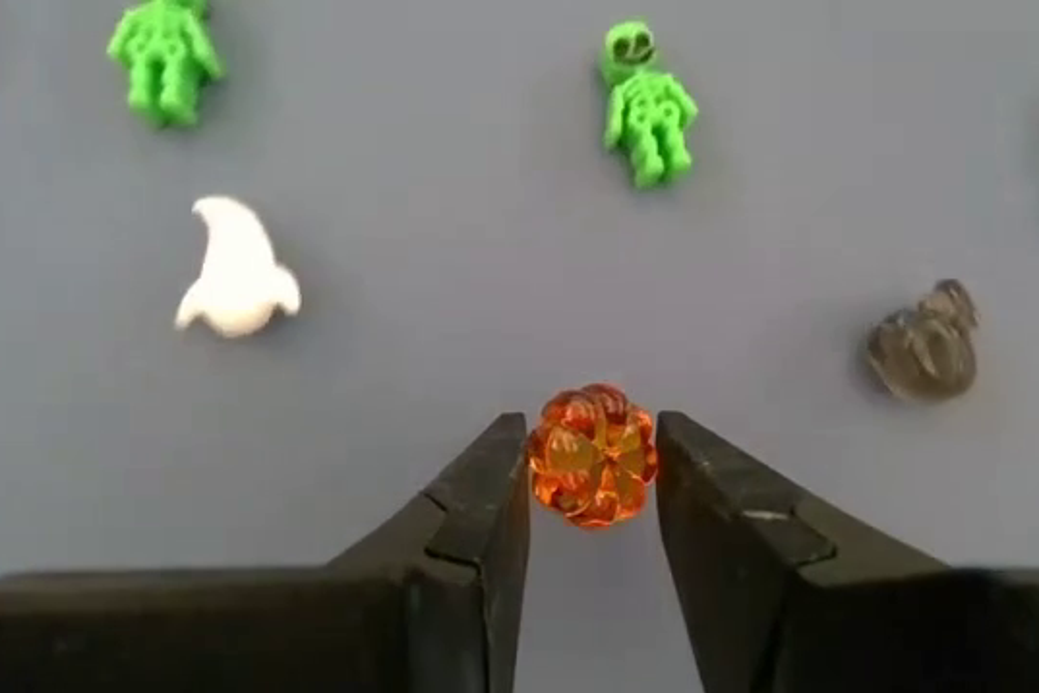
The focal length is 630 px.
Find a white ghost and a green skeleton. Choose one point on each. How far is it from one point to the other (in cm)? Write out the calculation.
White ghost: pixel (246, 283), depth: about 12.1 cm
Green skeleton: pixel (654, 109), depth: about 13.4 cm
Offset in the image plane: about 9.0 cm
Depth offset = 13.4 - 12.1 = 1.3 cm
Straight-line distance = sqrt(offset in the image plane^2 + depth offset^2) = sqrt(9.0^2 + 1.3^2) = 9.1 cm
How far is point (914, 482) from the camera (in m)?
0.136
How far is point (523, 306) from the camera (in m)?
0.134
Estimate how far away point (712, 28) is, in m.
0.149
